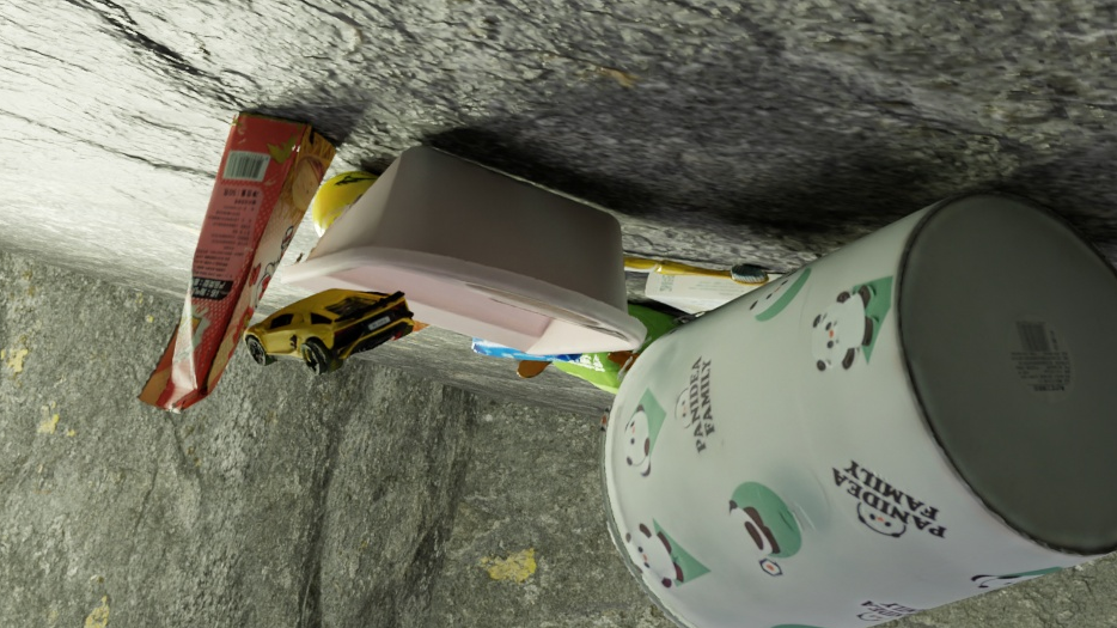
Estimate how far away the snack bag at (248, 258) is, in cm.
75.0
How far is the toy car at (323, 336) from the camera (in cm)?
73.7
